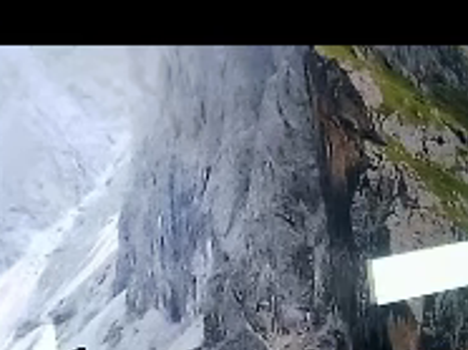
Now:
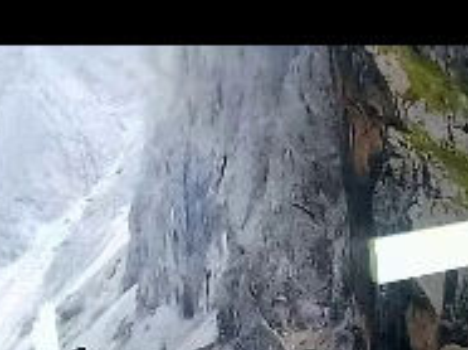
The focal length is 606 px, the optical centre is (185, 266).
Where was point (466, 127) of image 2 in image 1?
[439, 139]
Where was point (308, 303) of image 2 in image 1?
[290, 308]
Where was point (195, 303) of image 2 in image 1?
[181, 307]
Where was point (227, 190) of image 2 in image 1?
[211, 199]
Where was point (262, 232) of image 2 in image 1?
[245, 240]
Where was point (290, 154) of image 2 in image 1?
[270, 166]
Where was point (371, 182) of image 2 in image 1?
[348, 192]
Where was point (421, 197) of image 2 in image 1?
[398, 207]
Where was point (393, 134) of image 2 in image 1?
[369, 147]
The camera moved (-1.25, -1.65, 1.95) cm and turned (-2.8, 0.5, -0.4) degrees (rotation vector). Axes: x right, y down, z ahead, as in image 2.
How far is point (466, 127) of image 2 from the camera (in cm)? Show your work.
Match in image 1: (439, 139)
Lens distortion: small
Without the rotation = (439, 139) rotated by (2.8, -0.5, 0.4) degrees = (437, 110)
Parallax in x = 437 - 466 = -29 px
Pixels from centre = 437 - 185 = 252 px
Depth = (focal length · move right - pixels from centre · move ahead) / parallax = (606 · (-1.25) - 252 · 1.95) / (-29) = (-757.5 - 491.4) / (-29) = -1248.9 / (-29) = 43.1 cm
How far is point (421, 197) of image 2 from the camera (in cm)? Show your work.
Match in image 1: (398, 207)
Lens distortion: small
Without the rotation = (398, 207) rotated by (2.8, -0.5, 0.4) degrees = (394, 179)
Parallax in x = 394 - 421 = -27 px
Pixels from centre = 394 - 185 = 209 px
Depth = (focal length · move right - pixels from centre · move ahead) / parallax = (606 · (-1.25) - 209 · 1.95) / (-27) = (-757.5 - 407.55) / (-27) = -1165.05 / (-27) = 43.1 cm
